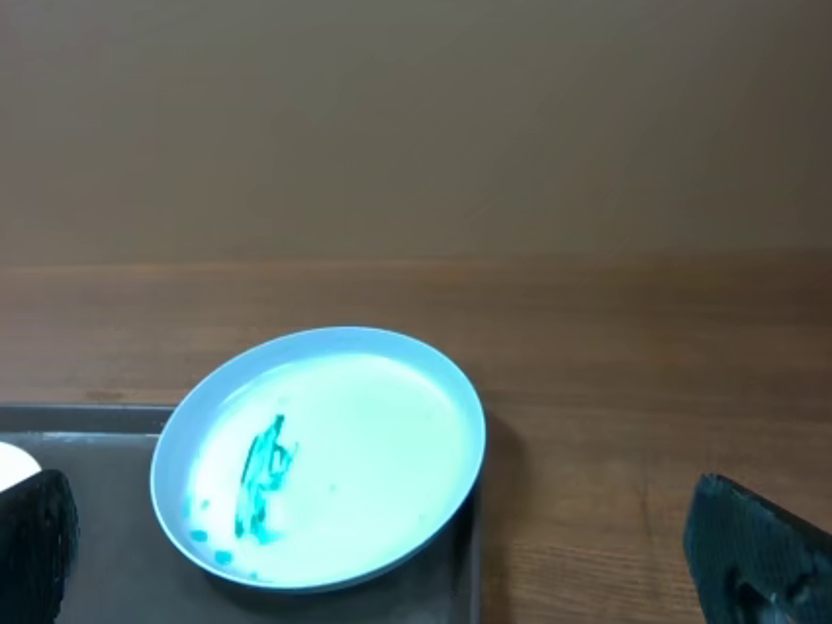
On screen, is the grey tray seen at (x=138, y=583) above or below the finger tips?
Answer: Below.
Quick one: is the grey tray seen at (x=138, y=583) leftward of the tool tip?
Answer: Yes.
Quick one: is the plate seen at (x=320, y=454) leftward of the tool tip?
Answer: Yes.
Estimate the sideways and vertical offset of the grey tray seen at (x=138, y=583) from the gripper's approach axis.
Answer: 11.9 centimeters to the left, then 19.5 centimeters down.
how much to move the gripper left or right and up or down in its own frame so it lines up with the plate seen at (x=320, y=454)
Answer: 3.6 centimeters to the left, then 17.3 centimeters down.
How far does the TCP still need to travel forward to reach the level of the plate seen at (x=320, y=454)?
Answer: 21.1 centimeters.
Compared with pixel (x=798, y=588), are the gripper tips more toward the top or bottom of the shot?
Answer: Top.
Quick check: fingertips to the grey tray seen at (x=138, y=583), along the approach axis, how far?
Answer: 14.2 centimeters.
